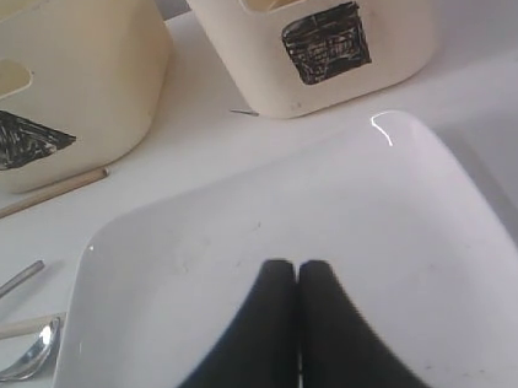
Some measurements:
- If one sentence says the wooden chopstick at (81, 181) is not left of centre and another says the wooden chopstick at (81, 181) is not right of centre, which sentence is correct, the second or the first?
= the second
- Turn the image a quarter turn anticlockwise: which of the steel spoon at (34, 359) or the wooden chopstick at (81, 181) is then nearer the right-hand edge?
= the steel spoon
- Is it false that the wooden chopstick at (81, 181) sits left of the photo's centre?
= no
